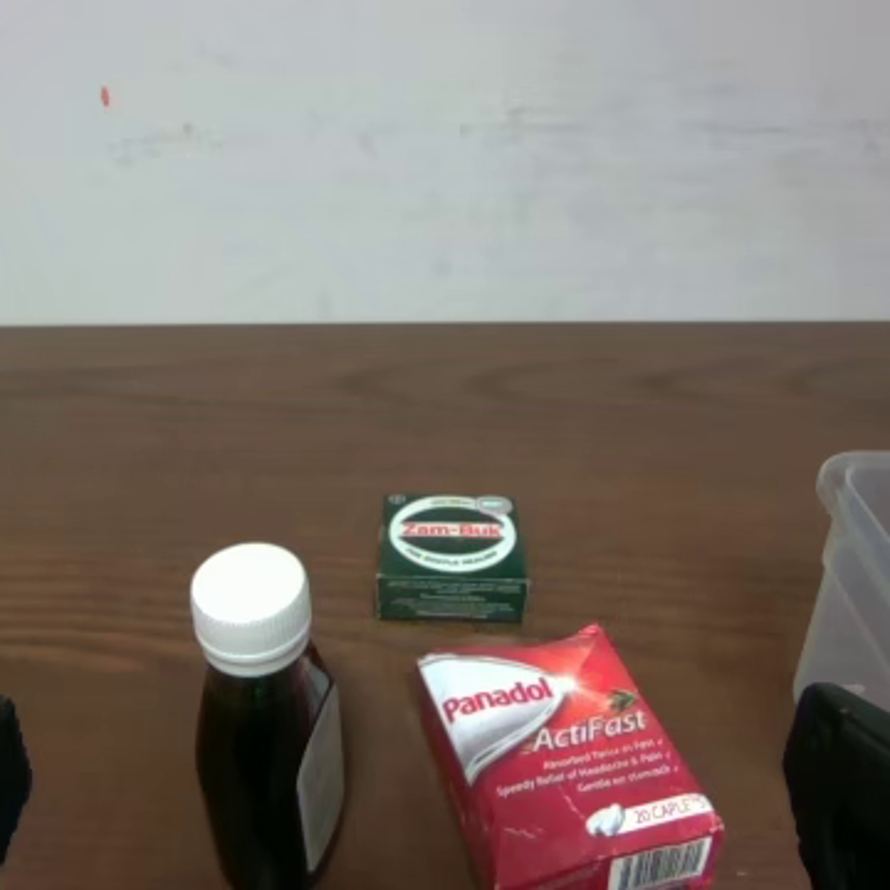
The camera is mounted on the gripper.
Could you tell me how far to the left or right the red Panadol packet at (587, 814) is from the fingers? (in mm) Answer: right by 58
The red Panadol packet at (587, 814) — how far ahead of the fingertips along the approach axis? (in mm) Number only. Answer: 88
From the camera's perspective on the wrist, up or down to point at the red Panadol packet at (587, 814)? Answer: down
